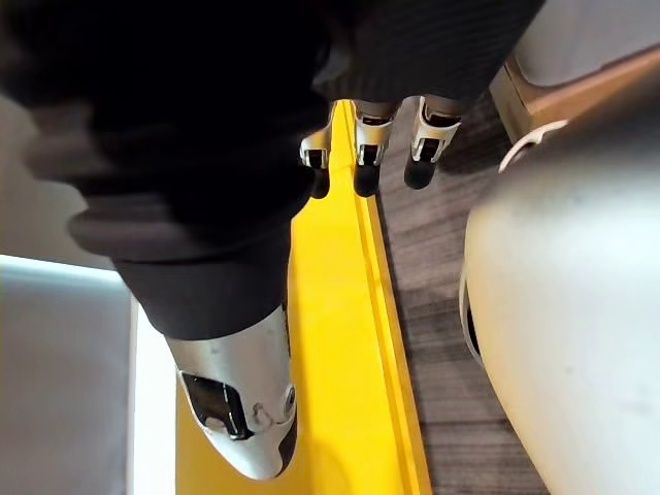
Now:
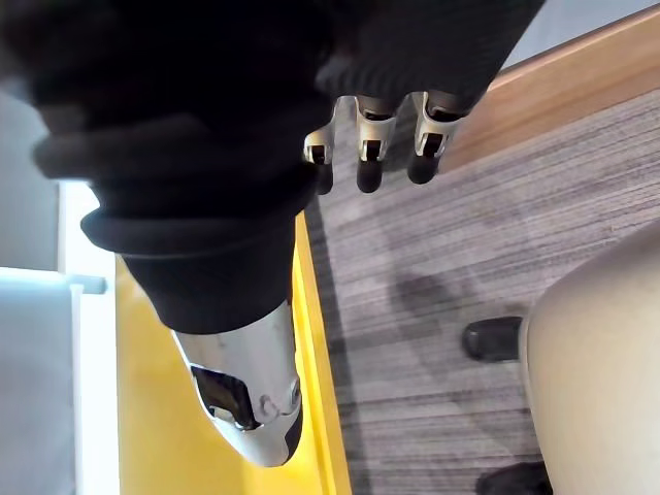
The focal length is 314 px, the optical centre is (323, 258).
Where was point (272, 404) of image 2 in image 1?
on the gripper
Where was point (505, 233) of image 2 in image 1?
hidden
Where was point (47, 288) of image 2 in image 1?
[109, 285]
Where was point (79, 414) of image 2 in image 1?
[132, 413]
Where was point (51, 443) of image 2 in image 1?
[103, 442]
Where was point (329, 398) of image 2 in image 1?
[411, 414]
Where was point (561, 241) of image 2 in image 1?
out of view
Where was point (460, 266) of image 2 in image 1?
hidden
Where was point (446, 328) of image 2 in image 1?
hidden
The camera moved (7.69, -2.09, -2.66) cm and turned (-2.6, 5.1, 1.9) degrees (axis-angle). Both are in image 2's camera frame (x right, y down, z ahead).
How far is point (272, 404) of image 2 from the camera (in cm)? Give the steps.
Match in image 1: it moves with the camera, so can't triangulate
Depth ≈ 7.2 cm
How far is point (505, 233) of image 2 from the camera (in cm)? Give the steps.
Match in image 1: hidden, so can't triangulate
Depth ≈ 56.1 cm
